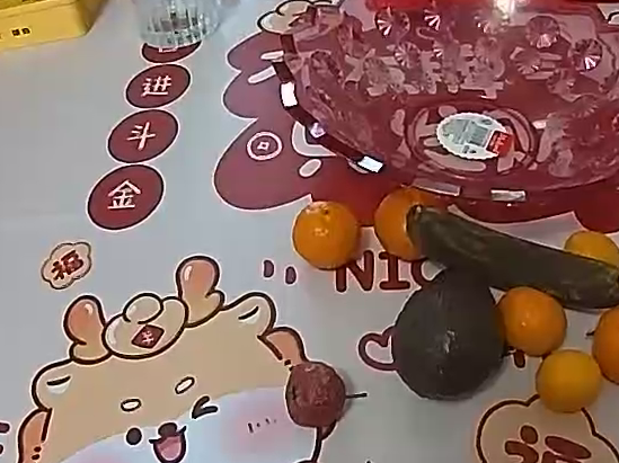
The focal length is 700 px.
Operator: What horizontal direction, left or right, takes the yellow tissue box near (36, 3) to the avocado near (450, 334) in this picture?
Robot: Right.
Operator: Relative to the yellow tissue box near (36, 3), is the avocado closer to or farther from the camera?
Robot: Closer.
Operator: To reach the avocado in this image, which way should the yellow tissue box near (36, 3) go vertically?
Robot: Down.
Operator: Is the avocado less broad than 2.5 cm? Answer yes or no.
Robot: No.
